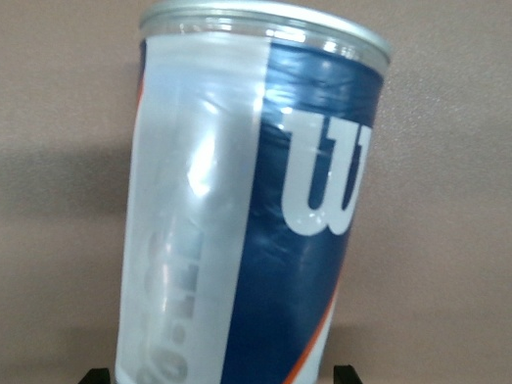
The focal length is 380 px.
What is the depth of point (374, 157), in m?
0.159
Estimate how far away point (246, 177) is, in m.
0.098
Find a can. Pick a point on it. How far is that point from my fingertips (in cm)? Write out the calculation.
Where the fingertips would meet: at (223, 374), depth ~ 16.4 cm
Can: at (246, 245), depth ~ 10.1 cm
Forward = object depth - fingertip depth = 10.1 - 16.4 = -6.3 cm
Right of the fingertips ~ 1.0 cm
Down from the fingertips ~ -5.7 cm
Distance = sqrt(forward**2 + right**2 + down**2) = sqrt((-6.3)**2 + 1.0**2 + (-5.7)**2) = 8.6 cm
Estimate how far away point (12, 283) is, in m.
0.179
